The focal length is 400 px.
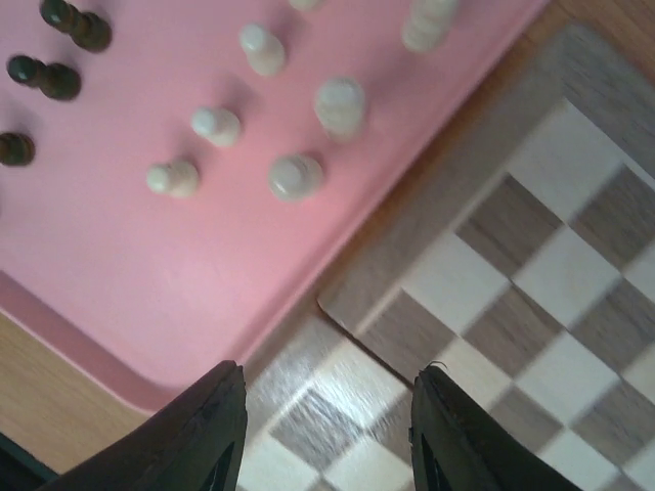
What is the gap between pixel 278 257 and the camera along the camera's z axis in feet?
0.61

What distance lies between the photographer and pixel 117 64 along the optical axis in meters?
0.17

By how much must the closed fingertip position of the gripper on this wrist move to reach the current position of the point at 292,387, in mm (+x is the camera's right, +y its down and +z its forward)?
(-16, 27, 76)

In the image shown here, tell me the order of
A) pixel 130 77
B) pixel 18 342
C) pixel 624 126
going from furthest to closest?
pixel 18 342 → pixel 130 77 → pixel 624 126

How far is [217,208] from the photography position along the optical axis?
183mm

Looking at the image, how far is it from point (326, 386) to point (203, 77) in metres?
0.14

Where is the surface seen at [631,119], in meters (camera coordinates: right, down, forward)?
(0.112, -0.046, 0.146)

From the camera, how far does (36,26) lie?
0.17 metres

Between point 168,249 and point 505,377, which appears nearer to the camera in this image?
point 505,377

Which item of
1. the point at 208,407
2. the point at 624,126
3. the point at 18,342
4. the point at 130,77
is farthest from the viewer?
the point at 18,342

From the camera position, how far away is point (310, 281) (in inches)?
6.87

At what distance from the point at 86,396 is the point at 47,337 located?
0.04 m

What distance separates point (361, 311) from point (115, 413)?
14.6cm

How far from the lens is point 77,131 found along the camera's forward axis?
18.1 centimetres

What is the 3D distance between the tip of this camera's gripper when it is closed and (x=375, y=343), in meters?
0.07

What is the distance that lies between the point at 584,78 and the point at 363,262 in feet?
0.35

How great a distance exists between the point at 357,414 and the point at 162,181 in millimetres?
125

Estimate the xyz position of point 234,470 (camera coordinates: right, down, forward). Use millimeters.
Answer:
(-20, 48, 85)

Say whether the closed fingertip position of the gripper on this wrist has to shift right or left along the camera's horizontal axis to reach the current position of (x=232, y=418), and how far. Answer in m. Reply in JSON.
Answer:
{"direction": "left", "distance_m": 0.021}

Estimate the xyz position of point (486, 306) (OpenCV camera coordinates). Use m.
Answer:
(0.064, 0.025, 0.161)

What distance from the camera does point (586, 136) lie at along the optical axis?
14.8cm

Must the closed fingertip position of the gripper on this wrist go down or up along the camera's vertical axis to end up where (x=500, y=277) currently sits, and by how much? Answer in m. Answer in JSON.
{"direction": "up", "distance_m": 0.021}

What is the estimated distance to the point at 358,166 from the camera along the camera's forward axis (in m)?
0.18

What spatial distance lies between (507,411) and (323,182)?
0.12 metres

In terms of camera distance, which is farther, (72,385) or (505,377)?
(72,385)

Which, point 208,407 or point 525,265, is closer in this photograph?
point 208,407

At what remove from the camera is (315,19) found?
167 mm
